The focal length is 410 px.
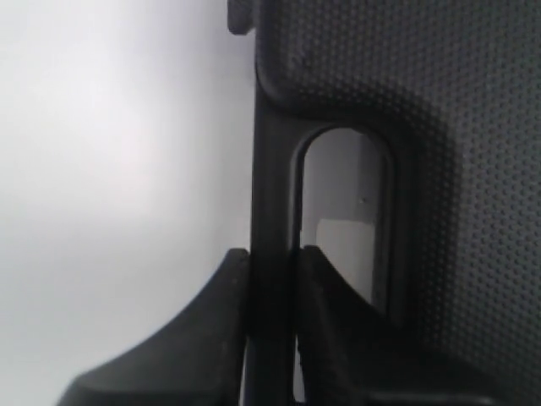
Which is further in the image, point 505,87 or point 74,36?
point 74,36

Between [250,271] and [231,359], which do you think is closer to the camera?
[231,359]

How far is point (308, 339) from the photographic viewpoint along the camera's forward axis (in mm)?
93

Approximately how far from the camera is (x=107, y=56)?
0.571 feet

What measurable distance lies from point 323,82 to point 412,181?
3.2cm

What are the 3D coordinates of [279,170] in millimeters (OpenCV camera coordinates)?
(3, -4, 111)

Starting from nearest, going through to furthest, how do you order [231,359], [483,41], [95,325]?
[231,359] < [483,41] < [95,325]

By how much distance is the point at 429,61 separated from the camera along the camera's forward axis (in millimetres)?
93

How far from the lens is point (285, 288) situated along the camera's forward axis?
11.3 cm

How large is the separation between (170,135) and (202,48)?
3.8 centimetres

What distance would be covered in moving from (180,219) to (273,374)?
0.271 ft

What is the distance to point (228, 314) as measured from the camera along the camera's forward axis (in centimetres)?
8.0

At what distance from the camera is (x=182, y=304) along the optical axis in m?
0.180

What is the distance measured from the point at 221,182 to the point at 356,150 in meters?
0.057

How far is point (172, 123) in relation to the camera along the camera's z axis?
175mm

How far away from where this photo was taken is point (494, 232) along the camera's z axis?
3.77 inches

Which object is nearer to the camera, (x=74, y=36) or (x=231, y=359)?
(x=231, y=359)

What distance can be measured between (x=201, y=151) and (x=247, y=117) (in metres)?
0.024

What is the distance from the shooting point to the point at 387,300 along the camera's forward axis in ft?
0.361

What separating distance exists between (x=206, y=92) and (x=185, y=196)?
44mm

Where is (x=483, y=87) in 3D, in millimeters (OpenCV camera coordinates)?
(48, -21, 93)

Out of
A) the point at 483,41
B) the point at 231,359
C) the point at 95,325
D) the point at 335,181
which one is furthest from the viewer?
the point at 95,325

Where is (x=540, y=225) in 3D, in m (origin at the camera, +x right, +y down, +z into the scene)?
(0.063, 0.010, 0.097)
